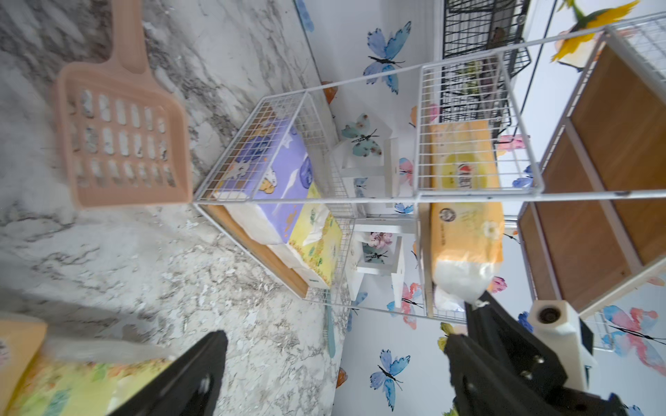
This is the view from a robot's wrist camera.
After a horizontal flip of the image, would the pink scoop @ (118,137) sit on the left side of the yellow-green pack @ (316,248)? no
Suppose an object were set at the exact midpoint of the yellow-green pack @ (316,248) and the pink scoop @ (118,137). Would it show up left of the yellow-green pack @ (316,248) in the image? yes
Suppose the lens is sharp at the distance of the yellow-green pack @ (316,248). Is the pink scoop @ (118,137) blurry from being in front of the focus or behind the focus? in front of the focus
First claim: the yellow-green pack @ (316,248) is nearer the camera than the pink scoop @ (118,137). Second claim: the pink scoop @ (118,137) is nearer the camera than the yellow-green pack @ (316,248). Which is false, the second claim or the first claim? the first claim
